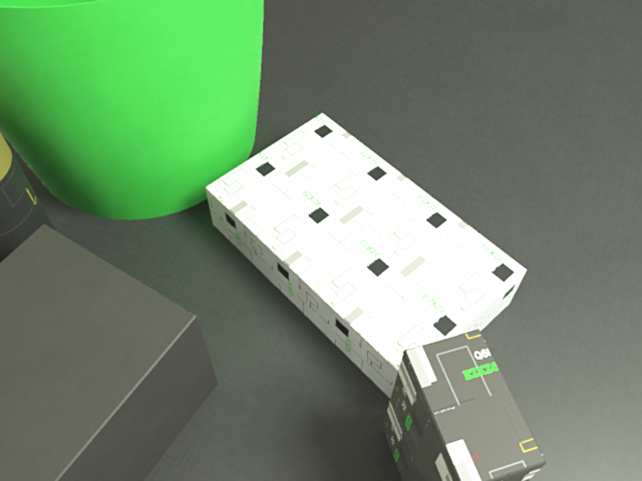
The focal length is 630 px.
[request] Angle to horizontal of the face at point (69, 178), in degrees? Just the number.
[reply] 83
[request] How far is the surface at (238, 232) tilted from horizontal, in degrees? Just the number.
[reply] 90
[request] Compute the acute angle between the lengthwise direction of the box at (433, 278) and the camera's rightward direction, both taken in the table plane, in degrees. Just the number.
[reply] 47
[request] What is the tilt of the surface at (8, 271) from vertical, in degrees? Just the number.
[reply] 90
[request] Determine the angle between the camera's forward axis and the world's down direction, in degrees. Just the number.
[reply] 35
